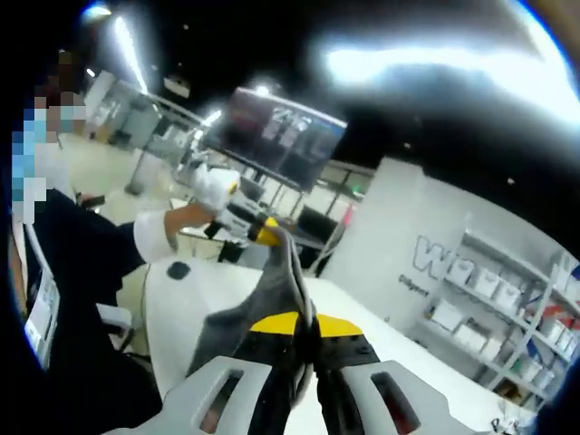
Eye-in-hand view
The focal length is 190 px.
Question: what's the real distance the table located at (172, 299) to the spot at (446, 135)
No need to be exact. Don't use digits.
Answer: two hundred ninety centimetres

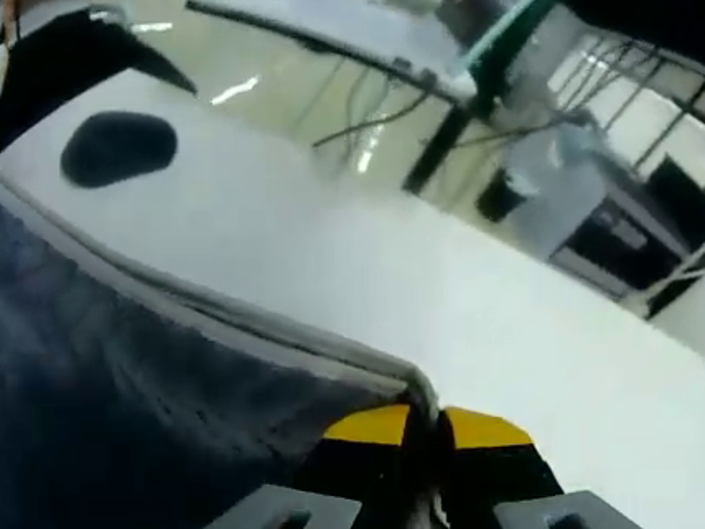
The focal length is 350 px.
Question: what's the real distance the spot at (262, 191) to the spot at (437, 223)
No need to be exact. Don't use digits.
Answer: seventeen centimetres

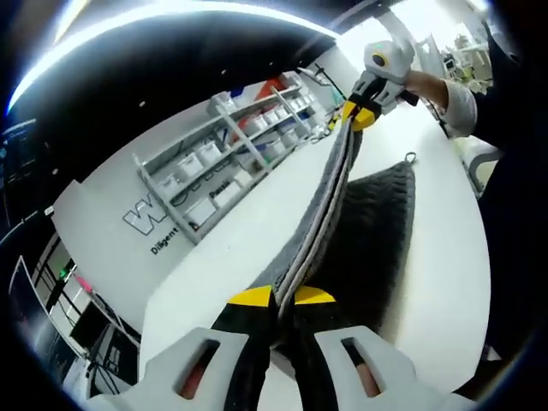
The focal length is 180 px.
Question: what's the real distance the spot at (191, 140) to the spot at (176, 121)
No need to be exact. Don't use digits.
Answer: seventy-two centimetres

